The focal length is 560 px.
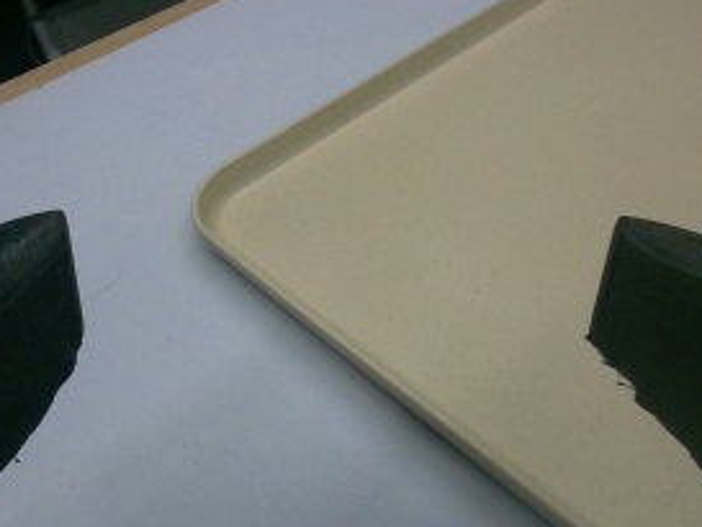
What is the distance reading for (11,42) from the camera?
56.40 inches

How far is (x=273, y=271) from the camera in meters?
0.21

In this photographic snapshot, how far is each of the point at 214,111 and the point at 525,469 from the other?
0.25 meters

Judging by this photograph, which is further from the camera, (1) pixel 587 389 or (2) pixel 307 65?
(2) pixel 307 65

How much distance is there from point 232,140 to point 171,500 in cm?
19.0

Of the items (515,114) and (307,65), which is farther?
(307,65)

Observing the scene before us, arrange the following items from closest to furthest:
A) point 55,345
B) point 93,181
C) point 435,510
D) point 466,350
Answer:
point 55,345
point 435,510
point 466,350
point 93,181

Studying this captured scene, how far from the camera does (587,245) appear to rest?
0.672 ft

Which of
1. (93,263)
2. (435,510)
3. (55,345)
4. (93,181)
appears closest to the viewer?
(55,345)

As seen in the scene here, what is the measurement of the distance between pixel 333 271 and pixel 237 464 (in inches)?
3.09

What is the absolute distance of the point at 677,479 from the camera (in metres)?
0.15

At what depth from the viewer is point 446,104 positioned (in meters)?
0.28

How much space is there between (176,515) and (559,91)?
0.25 metres

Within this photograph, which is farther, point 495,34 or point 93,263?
point 495,34

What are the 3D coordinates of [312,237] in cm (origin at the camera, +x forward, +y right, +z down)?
(22.4, -1.6, -1.0)

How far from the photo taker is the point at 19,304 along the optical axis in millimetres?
70

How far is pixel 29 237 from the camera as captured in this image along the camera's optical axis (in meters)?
0.07

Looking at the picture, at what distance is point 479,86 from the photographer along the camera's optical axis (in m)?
0.29

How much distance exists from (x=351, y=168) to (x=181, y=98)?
0.14 metres

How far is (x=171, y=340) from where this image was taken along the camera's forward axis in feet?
0.64

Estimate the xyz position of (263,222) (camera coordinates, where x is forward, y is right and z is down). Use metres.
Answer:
(0.234, -0.038, -0.017)

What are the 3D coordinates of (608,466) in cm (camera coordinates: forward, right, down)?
(15.0, 6.5, 5.2)

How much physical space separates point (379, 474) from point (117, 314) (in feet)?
0.39
